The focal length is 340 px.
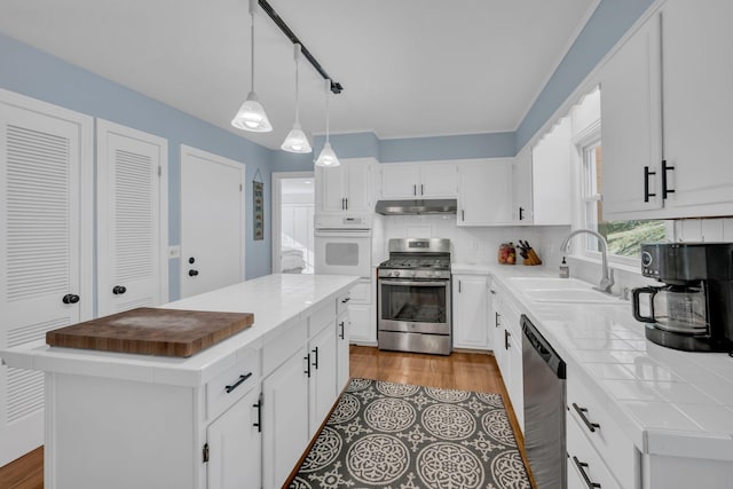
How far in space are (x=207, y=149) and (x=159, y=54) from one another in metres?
1.41

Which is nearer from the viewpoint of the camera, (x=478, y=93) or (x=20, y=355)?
(x=20, y=355)

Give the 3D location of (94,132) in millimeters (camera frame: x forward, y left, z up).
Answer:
(2461, 1959, 808)

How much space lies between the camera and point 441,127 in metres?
3.75

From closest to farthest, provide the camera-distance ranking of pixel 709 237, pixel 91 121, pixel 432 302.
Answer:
pixel 709 237 → pixel 91 121 → pixel 432 302

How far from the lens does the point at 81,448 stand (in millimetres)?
1164

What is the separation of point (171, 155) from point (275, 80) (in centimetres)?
129

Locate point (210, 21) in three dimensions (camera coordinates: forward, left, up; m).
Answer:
(1.87, 0.85, 1.22)

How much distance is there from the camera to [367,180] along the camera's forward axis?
3875mm

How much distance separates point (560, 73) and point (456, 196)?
175 cm

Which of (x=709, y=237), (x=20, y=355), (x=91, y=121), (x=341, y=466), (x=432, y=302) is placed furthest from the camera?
(x=432, y=302)

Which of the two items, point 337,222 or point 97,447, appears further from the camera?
point 337,222

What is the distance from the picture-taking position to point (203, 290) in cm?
350

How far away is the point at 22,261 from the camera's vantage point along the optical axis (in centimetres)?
206

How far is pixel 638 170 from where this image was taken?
1.27m

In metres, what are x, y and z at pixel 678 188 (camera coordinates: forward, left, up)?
(1.09, -1.00, 0.18)

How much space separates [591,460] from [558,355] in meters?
0.36

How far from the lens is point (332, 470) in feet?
6.22

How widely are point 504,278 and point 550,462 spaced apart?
5.07ft

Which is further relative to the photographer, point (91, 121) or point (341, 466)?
point (91, 121)

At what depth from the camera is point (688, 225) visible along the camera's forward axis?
1.46 metres

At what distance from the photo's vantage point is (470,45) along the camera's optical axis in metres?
2.10

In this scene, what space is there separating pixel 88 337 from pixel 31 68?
6.75 ft
